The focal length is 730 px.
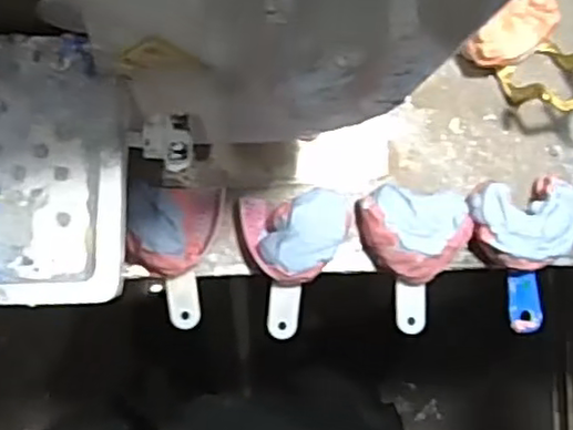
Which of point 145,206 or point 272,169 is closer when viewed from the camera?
point 145,206

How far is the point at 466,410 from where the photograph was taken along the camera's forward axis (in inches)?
56.22

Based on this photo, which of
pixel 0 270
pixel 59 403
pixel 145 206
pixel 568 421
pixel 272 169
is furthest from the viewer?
pixel 568 421

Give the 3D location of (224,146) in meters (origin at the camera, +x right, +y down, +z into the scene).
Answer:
(-0.043, -0.047, 0.507)

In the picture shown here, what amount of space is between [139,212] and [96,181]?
147 mm

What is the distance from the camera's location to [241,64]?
311 millimetres

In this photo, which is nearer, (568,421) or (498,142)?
(498,142)

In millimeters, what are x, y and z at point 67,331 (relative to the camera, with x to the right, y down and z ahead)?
(-392, 209, 1294)

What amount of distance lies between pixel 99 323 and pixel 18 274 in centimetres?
103.5

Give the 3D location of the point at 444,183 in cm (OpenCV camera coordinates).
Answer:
(11.3, -2.3, 52.3)

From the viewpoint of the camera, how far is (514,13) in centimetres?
51.3

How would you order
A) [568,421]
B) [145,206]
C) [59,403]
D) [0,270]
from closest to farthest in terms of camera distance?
[0,270] → [145,206] → [59,403] → [568,421]

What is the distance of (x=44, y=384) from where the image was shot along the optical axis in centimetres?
128.7

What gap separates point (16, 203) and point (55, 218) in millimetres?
18

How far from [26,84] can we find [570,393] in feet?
4.42

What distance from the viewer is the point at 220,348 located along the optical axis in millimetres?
1358

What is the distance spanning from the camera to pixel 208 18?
0.26 metres

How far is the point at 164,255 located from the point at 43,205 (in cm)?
16.2

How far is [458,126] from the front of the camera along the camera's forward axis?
528 mm

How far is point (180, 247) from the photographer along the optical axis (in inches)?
18.67

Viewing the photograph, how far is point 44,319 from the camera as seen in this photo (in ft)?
4.21

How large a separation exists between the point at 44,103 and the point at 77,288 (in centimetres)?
8.3

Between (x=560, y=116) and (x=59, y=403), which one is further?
(x=59, y=403)
